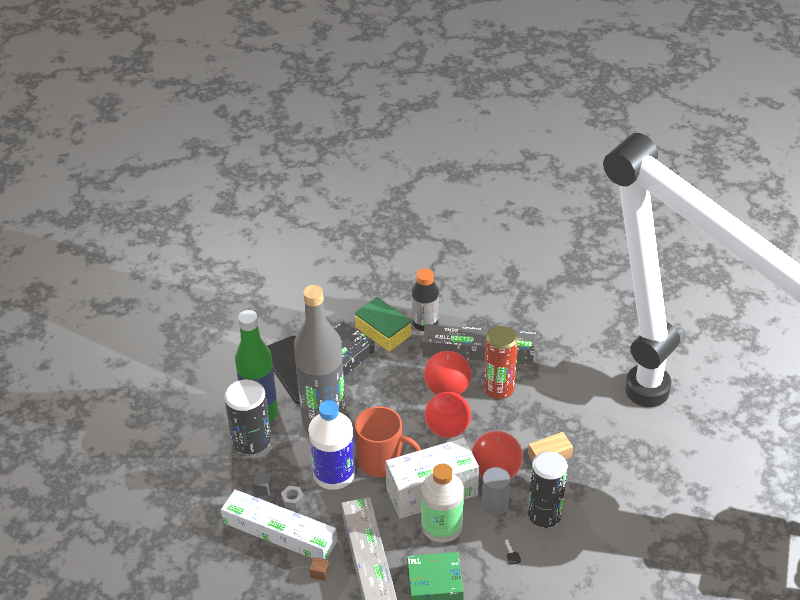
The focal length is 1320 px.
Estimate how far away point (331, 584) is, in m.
2.012
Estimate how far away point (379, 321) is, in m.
2.350
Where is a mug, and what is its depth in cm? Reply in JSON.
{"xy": [379, 430], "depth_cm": 218.4}
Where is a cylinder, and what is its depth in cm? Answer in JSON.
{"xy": [495, 491], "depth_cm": 205.4}
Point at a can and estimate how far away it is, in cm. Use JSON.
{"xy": [547, 489], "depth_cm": 200.4}
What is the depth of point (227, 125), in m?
2.827
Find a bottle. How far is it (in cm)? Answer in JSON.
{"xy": [318, 359], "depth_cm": 208.8}
